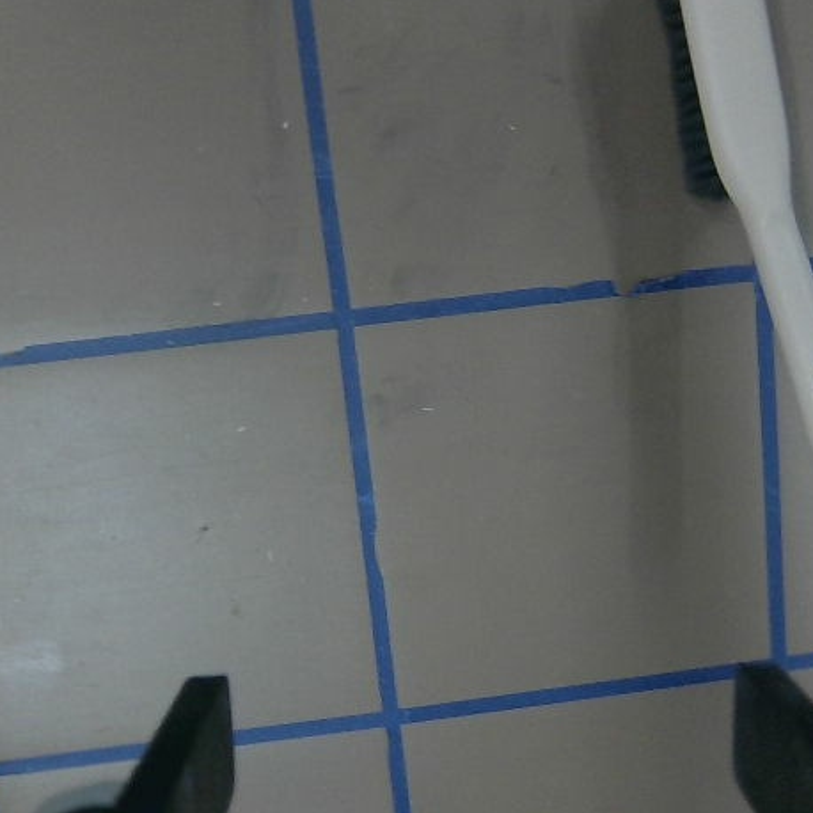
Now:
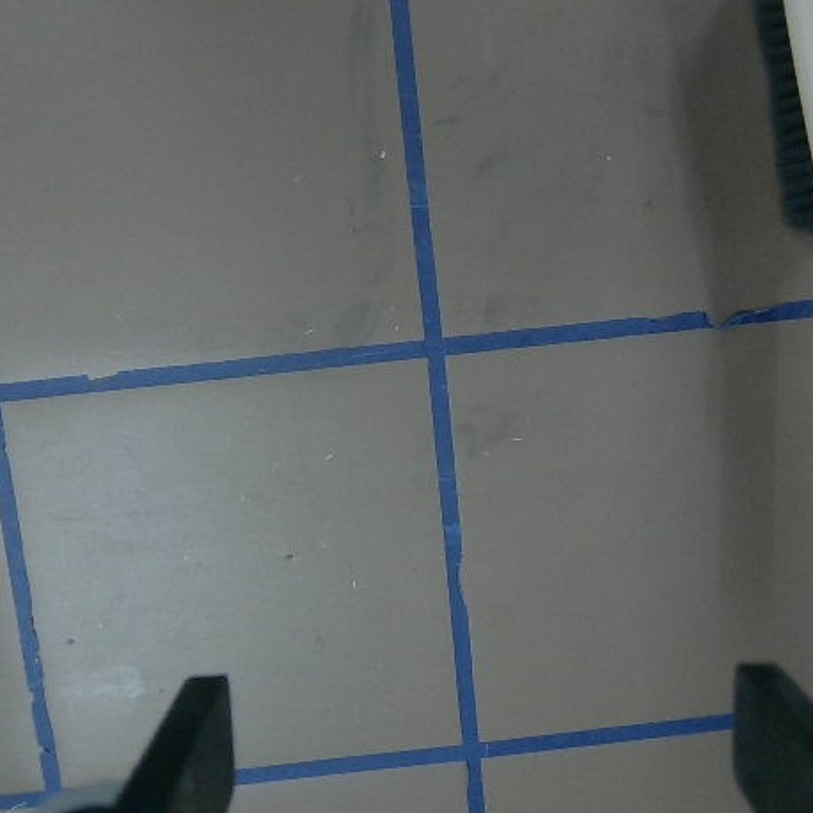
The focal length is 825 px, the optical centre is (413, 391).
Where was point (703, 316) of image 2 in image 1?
[609, 285]
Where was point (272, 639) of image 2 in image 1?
[189, 611]
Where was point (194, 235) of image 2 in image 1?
[98, 208]
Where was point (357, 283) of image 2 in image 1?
[264, 255]
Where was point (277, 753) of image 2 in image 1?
hidden
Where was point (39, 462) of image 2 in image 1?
out of view
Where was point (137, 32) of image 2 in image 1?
[34, 4]
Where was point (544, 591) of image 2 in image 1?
[458, 559]
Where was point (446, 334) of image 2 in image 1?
[354, 305]
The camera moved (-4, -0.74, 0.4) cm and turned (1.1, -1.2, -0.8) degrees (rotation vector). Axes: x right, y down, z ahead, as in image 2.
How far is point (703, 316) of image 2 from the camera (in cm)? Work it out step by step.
Match in image 1: (609, 285)
Lens distortion: small
With the camera's turn undone = (609, 285) rotated by (-1.1, 1.2, 0.8) degrees = (628, 303)
Disparity in x = 628 - 703 = -75 px
Pixels from centre = 628 - 413 = 215 px
Depth = (focal length * move right - pixels from centre * move ahead) / disparity = (825 * (-4) - 215 * 0.4) / (-75) = (-3300 - 86) / (-75) = -3386 / (-75) = 45.1 cm
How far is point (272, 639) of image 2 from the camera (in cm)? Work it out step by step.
Match in image 1: (189, 611)
Lens distortion: small
With the camera's turn undone = (189, 611) rotated by (-1.1, 1.2, 0.8) degrees = (203, 624)
Disparity in x = 203 - 272 = -69 px
Pixels from centre = 203 - 413 = -210 px
Depth = (focal length * move right - pixels from centre * move ahead) / disparity = (825 * (-4) - (-210) * 0.4) / (-69) = (-3300 - (-84)) / (-69) = -3216 / (-69) = 46.6 cm
